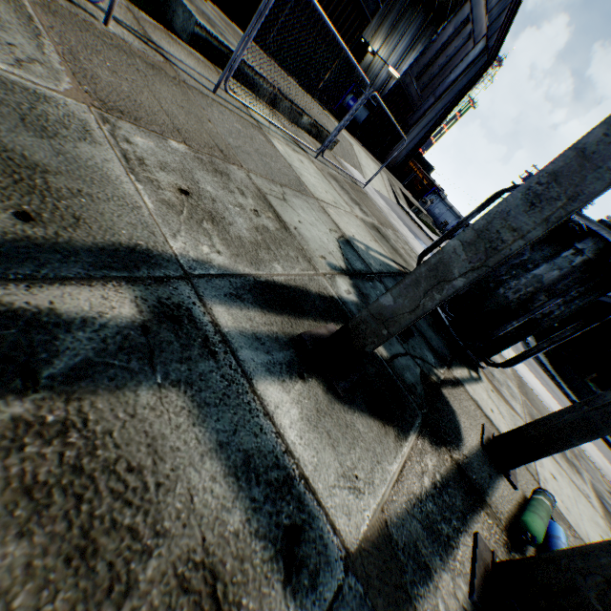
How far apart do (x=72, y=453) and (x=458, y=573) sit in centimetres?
257

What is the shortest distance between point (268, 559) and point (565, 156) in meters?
2.59

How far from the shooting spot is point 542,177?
5.84ft

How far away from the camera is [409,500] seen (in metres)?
2.27

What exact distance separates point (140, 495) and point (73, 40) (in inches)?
172

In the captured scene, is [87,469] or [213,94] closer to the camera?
[87,469]

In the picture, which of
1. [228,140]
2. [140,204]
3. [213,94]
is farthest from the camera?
[213,94]

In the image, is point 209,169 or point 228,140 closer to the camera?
point 209,169

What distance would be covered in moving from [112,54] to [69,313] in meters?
3.88

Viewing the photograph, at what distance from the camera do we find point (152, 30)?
546 cm

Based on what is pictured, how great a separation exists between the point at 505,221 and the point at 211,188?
269 cm

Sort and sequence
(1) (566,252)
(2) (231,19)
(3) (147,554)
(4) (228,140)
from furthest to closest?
1. (2) (231,19)
2. (1) (566,252)
3. (4) (228,140)
4. (3) (147,554)

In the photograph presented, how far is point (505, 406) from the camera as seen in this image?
19.7 feet

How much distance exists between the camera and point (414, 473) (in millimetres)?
2541

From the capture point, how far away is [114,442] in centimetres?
125

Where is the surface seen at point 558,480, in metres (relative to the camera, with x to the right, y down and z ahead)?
(4.41, 3.05, 5.32)

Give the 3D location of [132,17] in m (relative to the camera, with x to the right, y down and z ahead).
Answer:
(-2.89, -4.80, 5.09)

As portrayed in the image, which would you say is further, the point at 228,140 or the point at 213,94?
the point at 213,94

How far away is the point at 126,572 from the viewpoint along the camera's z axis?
1.04 metres

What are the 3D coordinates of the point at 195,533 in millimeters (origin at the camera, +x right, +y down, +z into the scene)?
(-448, 926, 1242)

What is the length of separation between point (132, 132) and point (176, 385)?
2557 millimetres

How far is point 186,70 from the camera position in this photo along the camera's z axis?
5.36 metres

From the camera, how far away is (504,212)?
189 centimetres
